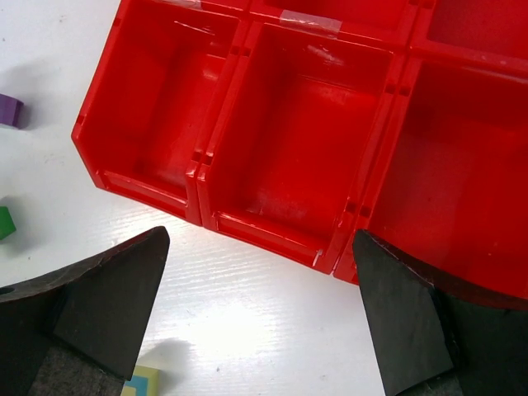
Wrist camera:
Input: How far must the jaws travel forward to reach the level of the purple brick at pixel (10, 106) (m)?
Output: 0.217 metres
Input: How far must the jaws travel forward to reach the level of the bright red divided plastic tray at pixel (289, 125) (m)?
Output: 0.170 metres
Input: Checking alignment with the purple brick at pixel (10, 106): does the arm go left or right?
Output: left
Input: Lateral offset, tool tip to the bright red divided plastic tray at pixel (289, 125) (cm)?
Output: right 2.2 centimetres
